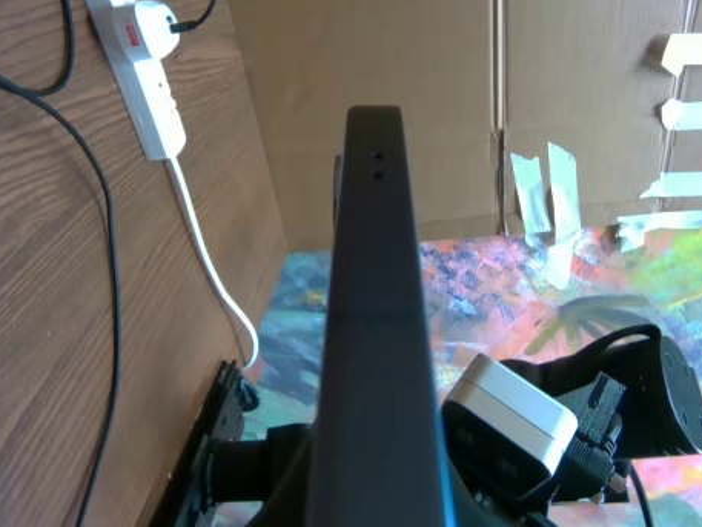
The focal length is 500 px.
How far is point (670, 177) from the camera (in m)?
0.938
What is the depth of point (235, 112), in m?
0.805
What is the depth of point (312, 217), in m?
1.010
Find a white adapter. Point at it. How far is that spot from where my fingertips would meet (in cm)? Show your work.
Where the fingertips would meet: at (376, 428), depth ≈ 9.5 cm
White adapter: at (131, 20), depth ≈ 44.4 cm
Forward = object depth - fingertip depth = 44.4 - 9.5 = 34.9 cm
Right of the fingertips ≈ -22.3 cm
Down from the fingertips ≈ -24.1 cm
Distance = √(forward² + right² + down²) = √(34.9² + (-22.3)² + (-24.1)²) = 47.9 cm
